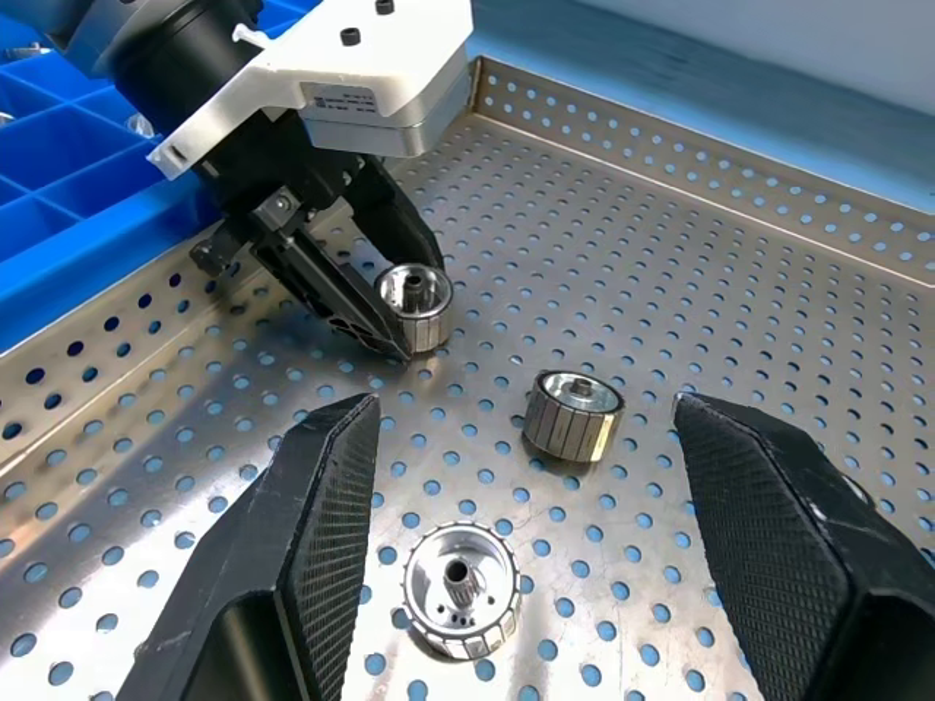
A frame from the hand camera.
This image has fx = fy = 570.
I'm about to grab the metal roller at [573, 412]. How wide is it?
Close to 1.3 inches.

How far back from the lens is the metal roller at [573, 412]?
8.4 inches.

